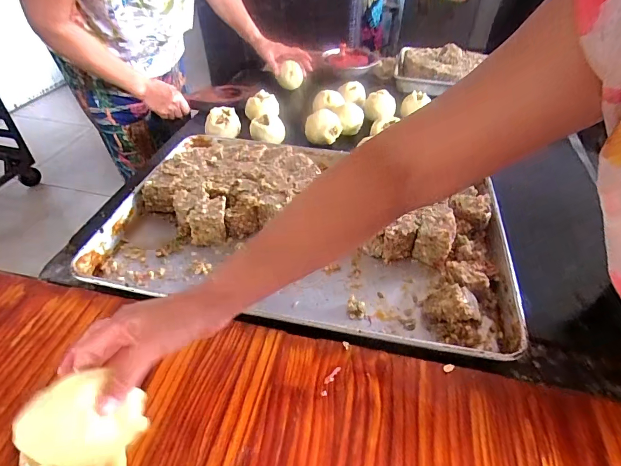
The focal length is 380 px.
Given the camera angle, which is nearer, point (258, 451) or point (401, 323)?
point (258, 451)

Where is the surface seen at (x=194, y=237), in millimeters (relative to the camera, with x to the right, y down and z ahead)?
(-185, 7, 607)

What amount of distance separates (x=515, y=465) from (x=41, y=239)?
2008 mm

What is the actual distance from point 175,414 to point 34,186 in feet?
6.543

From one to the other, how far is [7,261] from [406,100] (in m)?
1.735

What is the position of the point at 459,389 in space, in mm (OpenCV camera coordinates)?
(161, 169, 413)

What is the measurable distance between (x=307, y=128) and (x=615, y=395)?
0.691 metres

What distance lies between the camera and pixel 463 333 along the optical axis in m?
0.490

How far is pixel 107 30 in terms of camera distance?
0.856m

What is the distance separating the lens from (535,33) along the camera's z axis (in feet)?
0.865

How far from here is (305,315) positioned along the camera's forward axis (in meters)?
0.523

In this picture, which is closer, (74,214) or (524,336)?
(524,336)

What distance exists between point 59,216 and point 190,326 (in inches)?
76.25

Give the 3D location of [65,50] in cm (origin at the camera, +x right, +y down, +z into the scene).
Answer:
(-53.9, -40.1, 83.9)

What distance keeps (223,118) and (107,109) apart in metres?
0.381

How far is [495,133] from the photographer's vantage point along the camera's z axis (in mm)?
290

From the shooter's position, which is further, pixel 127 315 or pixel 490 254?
pixel 490 254

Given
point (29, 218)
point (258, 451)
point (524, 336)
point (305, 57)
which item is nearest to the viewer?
point (258, 451)

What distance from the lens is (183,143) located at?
0.786 meters

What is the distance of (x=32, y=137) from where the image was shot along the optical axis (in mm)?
2081

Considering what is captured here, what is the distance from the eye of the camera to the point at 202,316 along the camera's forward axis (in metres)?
0.338

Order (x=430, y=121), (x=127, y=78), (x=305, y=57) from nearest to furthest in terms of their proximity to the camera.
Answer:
(x=430, y=121) → (x=127, y=78) → (x=305, y=57)

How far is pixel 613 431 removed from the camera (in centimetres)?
38.0
